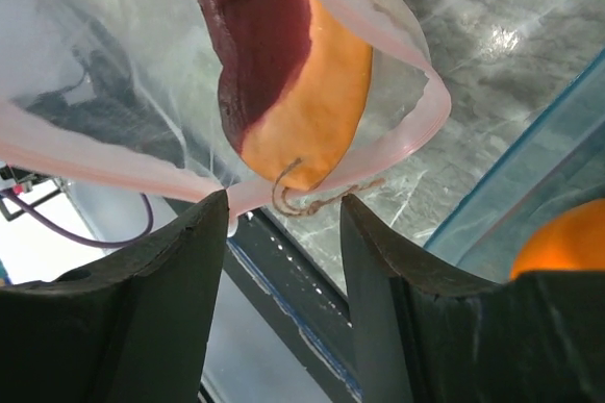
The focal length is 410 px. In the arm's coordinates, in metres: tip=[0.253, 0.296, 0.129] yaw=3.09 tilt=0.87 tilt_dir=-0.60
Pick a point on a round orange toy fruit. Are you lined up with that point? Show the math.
Round orange toy fruit: at (583, 238)
Spot straight below the gripper: (422, 127)
Offset right in the image ≈ 0.083 m
Offset up in the image ≈ -0.009 m
Image right, in the arm's axes = (cos(yaw), sin(yaw)) = (cos(3.09), sin(3.09)) = (-0.999, 0.052)
Image up, in the arm's axes = (-sin(yaw), cos(yaw)) = (-0.052, -0.999)
Move = offset right × image right + offset up × image up = 0.083 × (-0.999, 0.052) + (-0.009) × (-0.052, -0.999) = (-0.082, 0.013) m
Target = tip + move = (0.253, 0.296) + (-0.082, 0.013) = (0.171, 0.309) m
Distance to move = √((-0.082)² + 0.013²) = 0.083 m
Lined up (within 0.02 m)? 0.083 ≥ 0.02, so no
